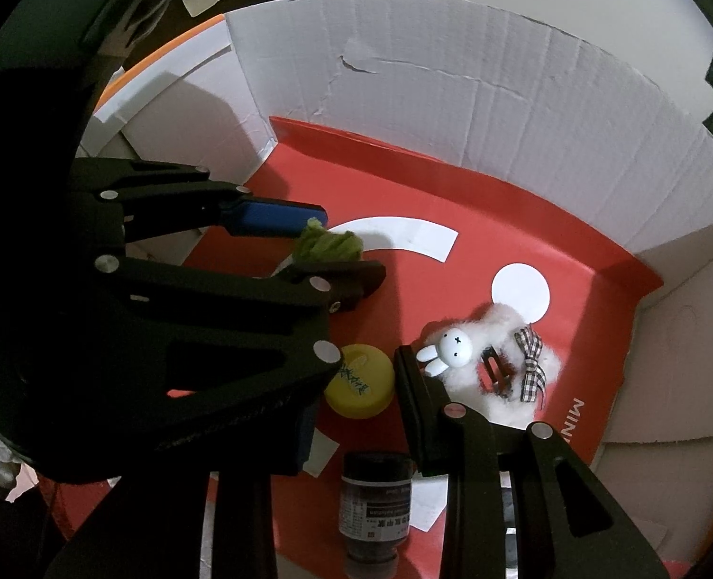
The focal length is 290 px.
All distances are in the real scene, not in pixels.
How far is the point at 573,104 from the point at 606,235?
0.212 ft

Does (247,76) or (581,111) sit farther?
(247,76)

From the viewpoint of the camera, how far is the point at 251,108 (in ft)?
0.516

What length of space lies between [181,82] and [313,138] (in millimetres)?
86

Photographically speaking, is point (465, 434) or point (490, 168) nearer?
point (465, 434)

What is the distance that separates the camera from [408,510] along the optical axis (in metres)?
0.079

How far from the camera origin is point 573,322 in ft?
0.340

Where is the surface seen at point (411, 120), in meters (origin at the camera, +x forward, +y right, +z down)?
(0.120, 0.026, -0.079)

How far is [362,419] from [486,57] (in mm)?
141

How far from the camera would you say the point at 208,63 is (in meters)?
0.113

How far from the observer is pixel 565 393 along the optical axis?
0.304 ft

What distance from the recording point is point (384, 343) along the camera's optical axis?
4.52 inches

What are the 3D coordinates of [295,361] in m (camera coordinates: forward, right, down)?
(0.063, -0.013, 0.016)

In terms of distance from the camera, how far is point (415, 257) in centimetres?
12.8

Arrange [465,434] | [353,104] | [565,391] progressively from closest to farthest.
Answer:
1. [465,434]
2. [565,391]
3. [353,104]

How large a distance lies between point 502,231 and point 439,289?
0.045 m

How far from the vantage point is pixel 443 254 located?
126 millimetres

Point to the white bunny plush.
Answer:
[487,372]

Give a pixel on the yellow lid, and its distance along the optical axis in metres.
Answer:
[359, 388], 0.091 metres
